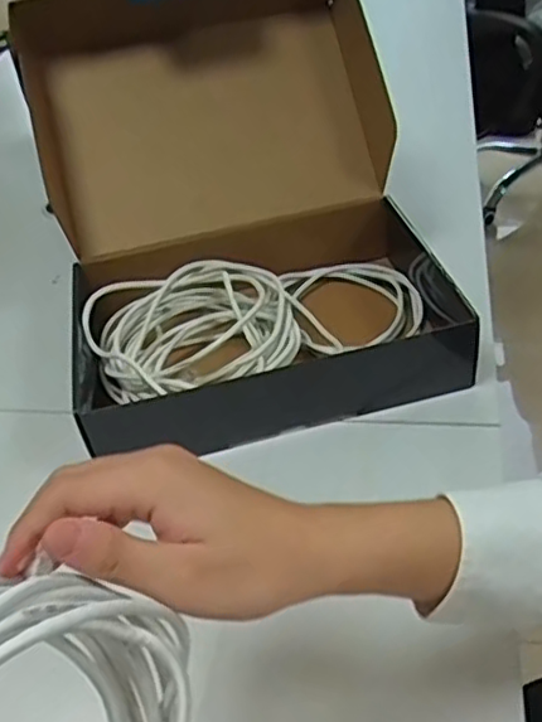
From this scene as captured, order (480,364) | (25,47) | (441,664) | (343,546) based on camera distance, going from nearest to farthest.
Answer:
(343,546), (441,664), (480,364), (25,47)

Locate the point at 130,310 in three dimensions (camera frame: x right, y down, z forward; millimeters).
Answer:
(-137, -49, 719)

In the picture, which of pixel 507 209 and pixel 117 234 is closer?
pixel 117 234

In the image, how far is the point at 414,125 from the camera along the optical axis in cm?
110.0

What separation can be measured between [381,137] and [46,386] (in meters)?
0.43

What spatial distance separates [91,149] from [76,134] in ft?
0.07

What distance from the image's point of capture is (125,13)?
758 mm

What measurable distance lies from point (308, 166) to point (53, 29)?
0.29 meters

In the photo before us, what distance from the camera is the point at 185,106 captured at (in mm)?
800

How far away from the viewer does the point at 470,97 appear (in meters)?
1.11

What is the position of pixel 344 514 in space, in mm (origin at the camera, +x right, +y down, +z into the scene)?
(35, 72, 344)

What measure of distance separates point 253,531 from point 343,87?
0.59 metres

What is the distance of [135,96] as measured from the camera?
0.79 meters

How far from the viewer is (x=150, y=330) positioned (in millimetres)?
729

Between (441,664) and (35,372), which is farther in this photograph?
(35,372)

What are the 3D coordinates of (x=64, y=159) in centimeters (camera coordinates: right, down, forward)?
(-21.5, -21.0, 76.6)

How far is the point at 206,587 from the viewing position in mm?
302

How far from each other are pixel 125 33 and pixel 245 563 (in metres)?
0.65

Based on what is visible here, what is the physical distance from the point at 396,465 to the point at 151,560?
0.37m

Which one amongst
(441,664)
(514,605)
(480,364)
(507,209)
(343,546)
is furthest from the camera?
(507,209)

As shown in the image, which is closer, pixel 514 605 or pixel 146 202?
pixel 514 605

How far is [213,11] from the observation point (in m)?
0.78

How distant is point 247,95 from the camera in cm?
79.6
